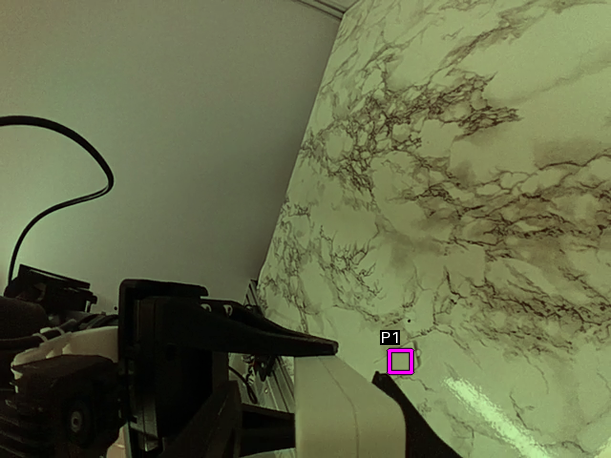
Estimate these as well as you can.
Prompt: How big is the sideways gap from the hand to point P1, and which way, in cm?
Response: right: 8.7

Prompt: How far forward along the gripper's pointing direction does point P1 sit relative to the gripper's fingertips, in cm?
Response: 12.0

